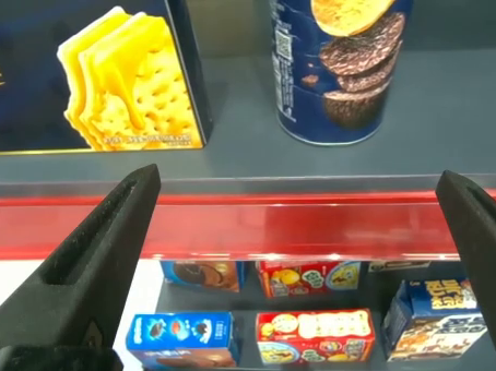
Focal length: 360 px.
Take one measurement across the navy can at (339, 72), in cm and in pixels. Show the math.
Physical size ≈ 6.0 cm
Edge pixels: (274, 72), (392, 72)
Apparent size = 392 - 274 = 118 px
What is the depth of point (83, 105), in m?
0.187
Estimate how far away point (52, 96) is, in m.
0.185
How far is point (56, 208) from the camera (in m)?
0.200
